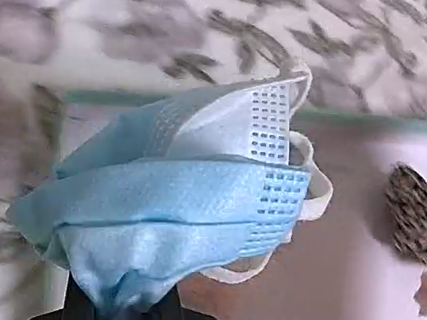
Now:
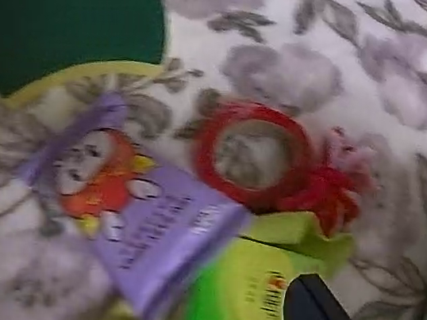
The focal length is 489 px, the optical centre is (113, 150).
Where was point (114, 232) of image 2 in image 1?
out of view
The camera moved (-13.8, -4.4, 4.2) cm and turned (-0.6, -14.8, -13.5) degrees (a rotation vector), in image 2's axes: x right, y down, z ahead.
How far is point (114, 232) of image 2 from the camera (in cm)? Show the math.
In image 1: out of view, so can't triangulate
Estimated depth ≈ 20.3 cm
